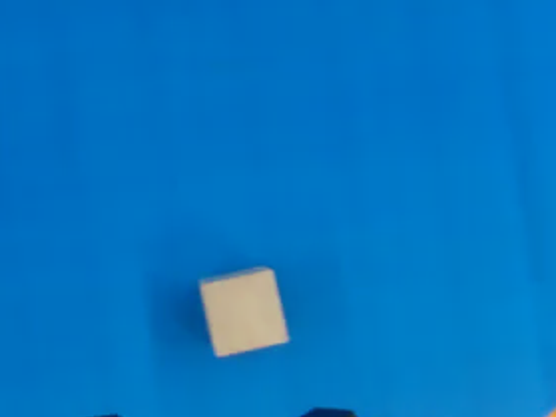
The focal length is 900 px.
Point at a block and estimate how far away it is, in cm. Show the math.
Pixel: (238, 294)
Edges: (235, 274), (252, 350)
Apparent size = sqrt((252 - 235)**2 + (350 - 274)**2) = 78 px
Physical size ~ 3.3 cm
Depth = focal length * physical size / apparent size = 900 * 3.3 / 78 = 38.1 cm
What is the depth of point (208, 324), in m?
0.391
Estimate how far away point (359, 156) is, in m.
0.400
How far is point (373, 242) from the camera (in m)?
0.399
